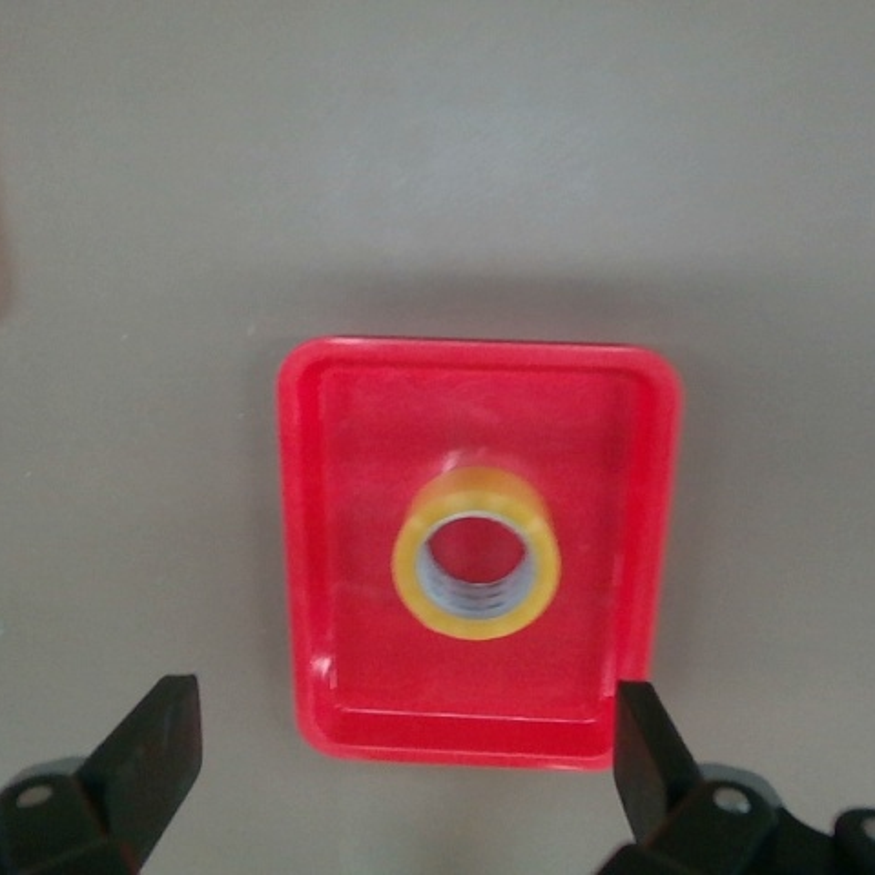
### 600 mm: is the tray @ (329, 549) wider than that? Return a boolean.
false

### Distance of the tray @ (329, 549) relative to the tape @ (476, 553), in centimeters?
about 11 cm

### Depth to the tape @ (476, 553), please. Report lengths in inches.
about 21 in

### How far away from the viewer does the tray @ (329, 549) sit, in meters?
about 0.53 m

